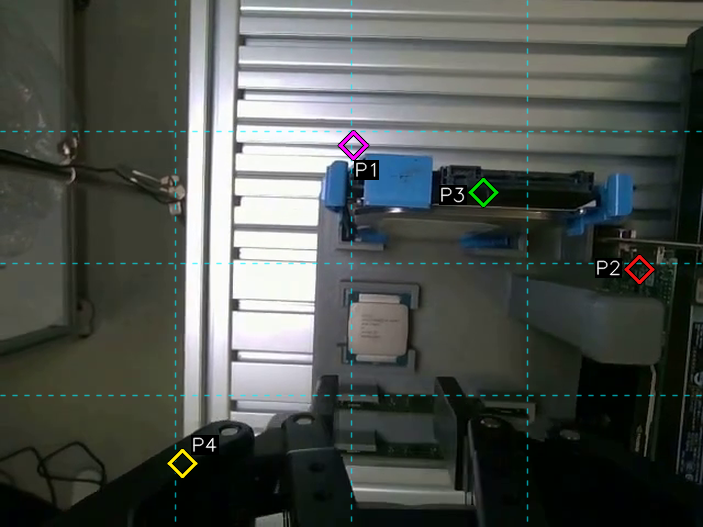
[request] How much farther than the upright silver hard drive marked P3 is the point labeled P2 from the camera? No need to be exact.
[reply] Around 9 cm.
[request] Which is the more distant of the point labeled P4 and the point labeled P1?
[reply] The point labeled P1.
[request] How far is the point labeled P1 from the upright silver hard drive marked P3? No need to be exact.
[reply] Around 17 cm.
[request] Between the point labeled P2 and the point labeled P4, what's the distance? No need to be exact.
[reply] Around 28 cm.
